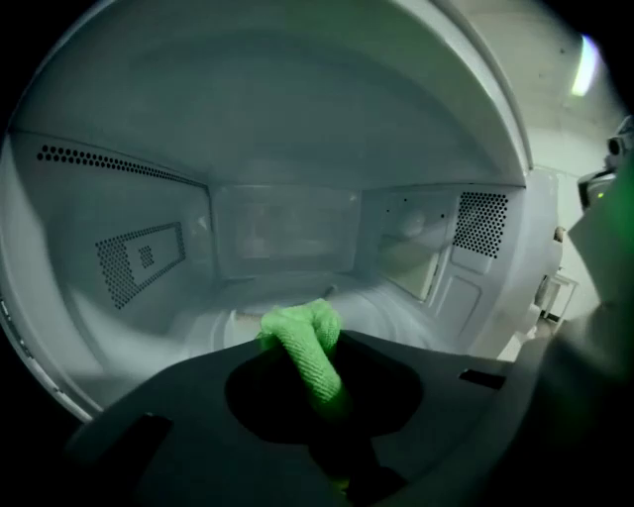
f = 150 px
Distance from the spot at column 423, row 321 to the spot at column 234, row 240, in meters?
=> 0.324 meters
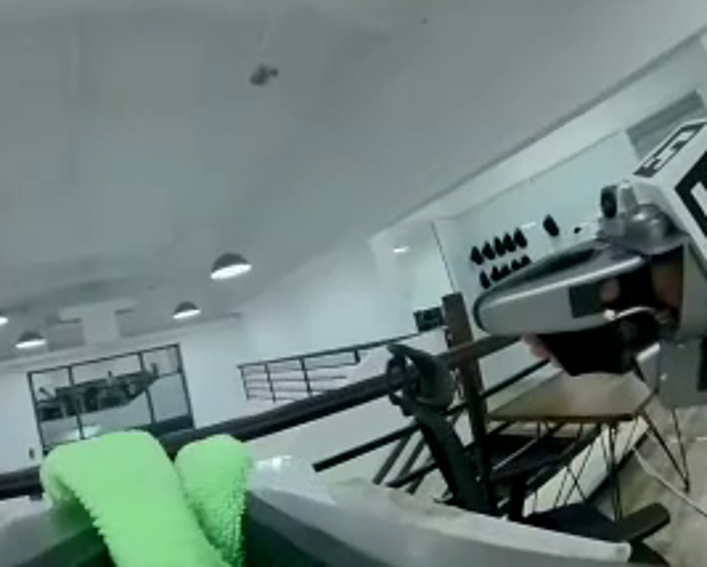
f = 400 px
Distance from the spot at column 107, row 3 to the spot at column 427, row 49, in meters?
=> 2.764 meters
